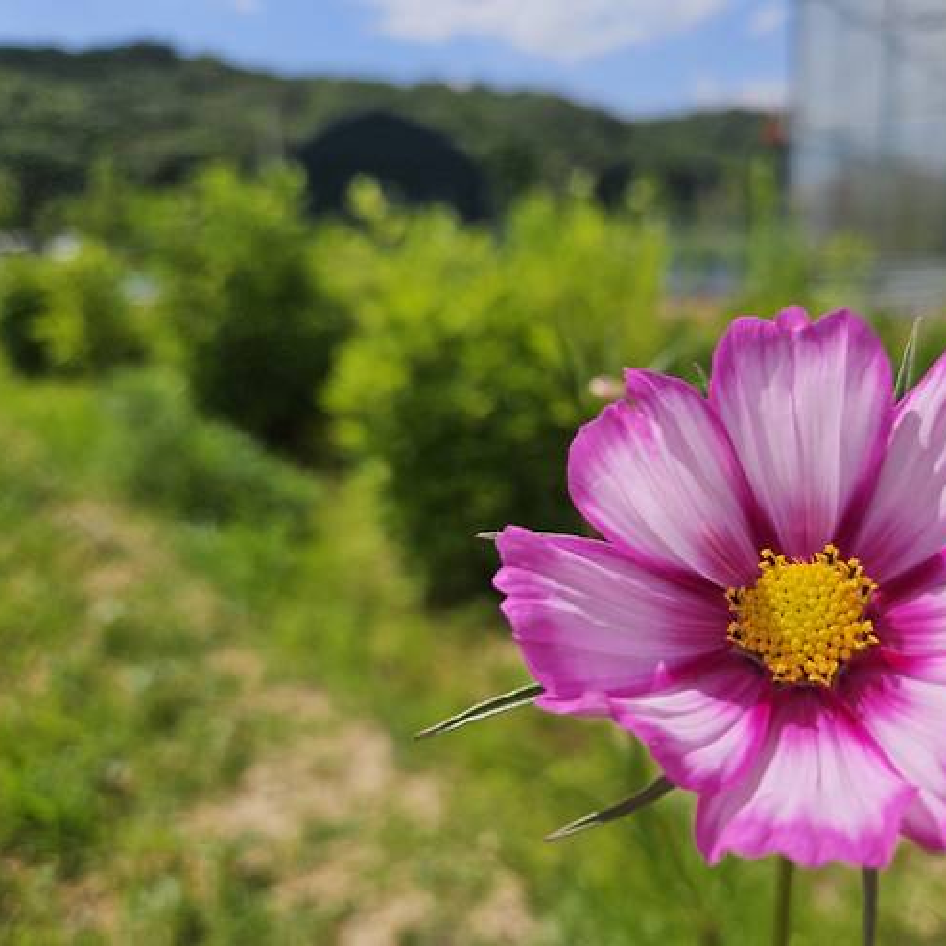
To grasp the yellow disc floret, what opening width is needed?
about 1.8 cm

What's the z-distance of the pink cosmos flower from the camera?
about 15.7 cm

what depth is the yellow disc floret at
about 15.4 cm

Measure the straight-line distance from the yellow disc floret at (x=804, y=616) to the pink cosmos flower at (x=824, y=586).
about 0.6 cm

